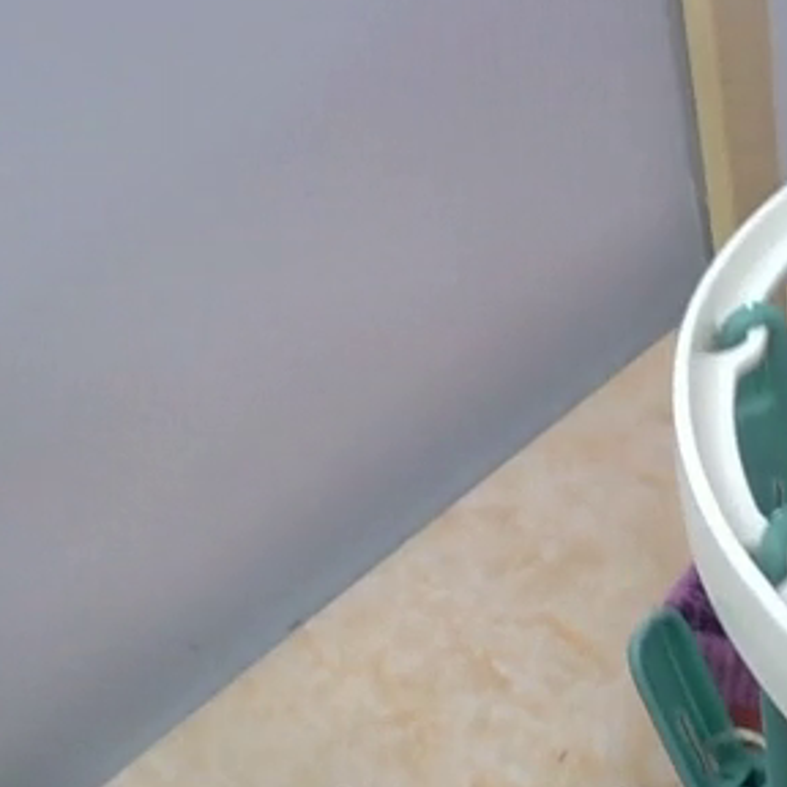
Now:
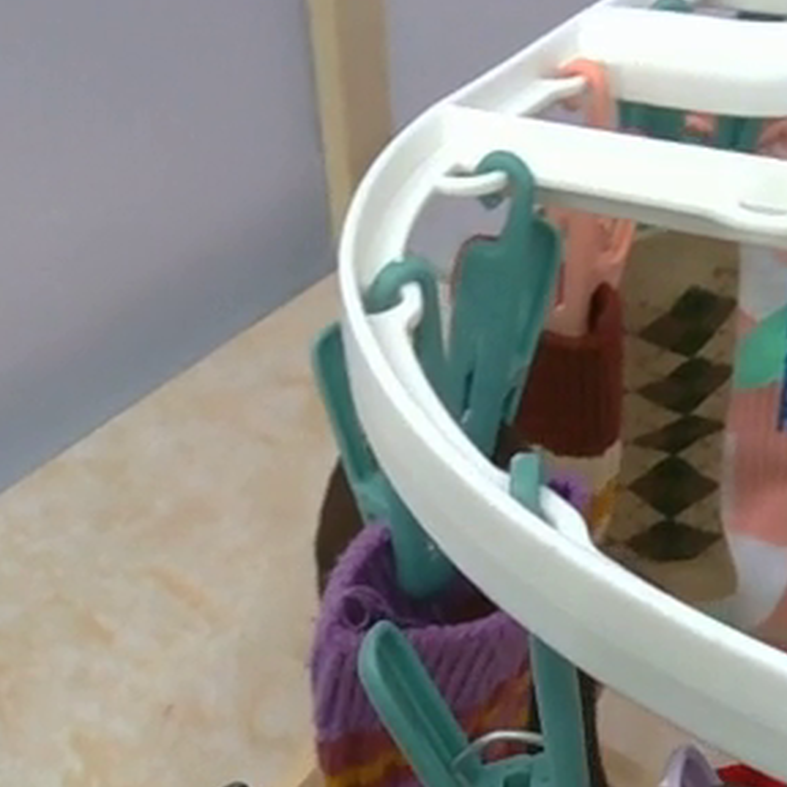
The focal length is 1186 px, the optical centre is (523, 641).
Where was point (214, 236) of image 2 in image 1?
[592, 278]
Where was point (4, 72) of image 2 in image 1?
[399, 158]
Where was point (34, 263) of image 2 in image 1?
[429, 328]
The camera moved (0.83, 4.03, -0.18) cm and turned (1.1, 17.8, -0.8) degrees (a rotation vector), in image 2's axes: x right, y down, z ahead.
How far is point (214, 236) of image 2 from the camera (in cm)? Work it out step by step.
In image 1: (592, 278)
Lens distortion: small
Without the rotation = (592, 278) rotated by (-1.1, -17.8, 0.8) degrees = (223, 291)
Disparity in y = 291 - 236 = 55 px
Pixels from centre = 291 - 641 = -350 px
Depth = (focal length * move down - pixels from centre * move ahead) / disparity = (1186 * 4.03 - (-350) * (-0.18)) / 55 = (4779.58 - 63) / 55 = 4716.58 / 55 = 85.8 cm
